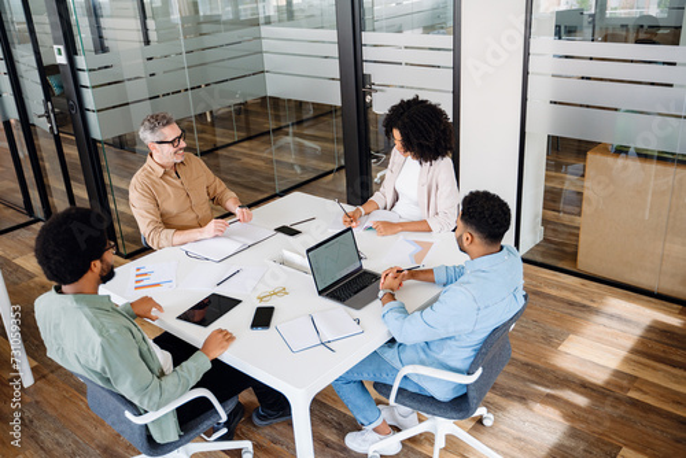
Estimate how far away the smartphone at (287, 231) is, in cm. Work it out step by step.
Edge pixels: (274, 229), (301, 233)
True span across the view: about 14.1 cm
Span in the image = sqrt((301 - 274)^2 + (233 - 229)^2) = 27 px
Focal length: about 640 px
Depth = focal length * true span / span in the image = 640 * 14.1 / 27 = 334.2 cm
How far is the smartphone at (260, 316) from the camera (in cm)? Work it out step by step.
Edge pixels: (250, 328), (274, 307)
True span across the view: about 12.3 cm
Span in the image = sqrt((274 - 250)^2 + (328 - 307)^2) = 32 px
Depth = focal length * true span / span in the image = 640 * 12.3 / 32 = 246.0 cm
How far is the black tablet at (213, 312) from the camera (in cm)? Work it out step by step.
Edge pixels: (177, 318), (241, 301)
True span across the view: about 26.7 cm
Span in the image = sqrt((241 - 177)^2 + (318 - 301)^2) = 66 px
Depth = focal length * true span / span in the image = 640 * 26.7 / 66 = 258.9 cm
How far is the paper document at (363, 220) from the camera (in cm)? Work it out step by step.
Edge pixels: (328, 227), (403, 220)
True span across the view: about 39.6 cm
Span in the image = sqrt((403 - 328)^2 + (227 - 220)^2) = 75 px
Depth = focal length * true span / span in the image = 640 * 39.6 / 75 = 337.9 cm
